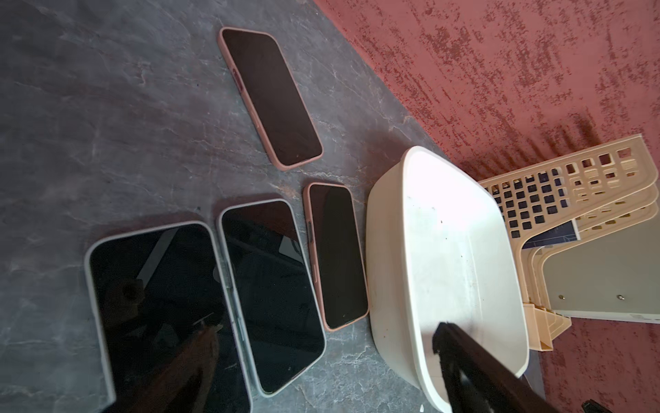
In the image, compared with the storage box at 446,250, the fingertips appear lower.
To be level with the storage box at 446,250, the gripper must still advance 298 millimeters.
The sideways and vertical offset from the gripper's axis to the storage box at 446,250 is 229 millimeters right and 187 millimeters down.
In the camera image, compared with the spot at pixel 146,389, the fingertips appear higher.
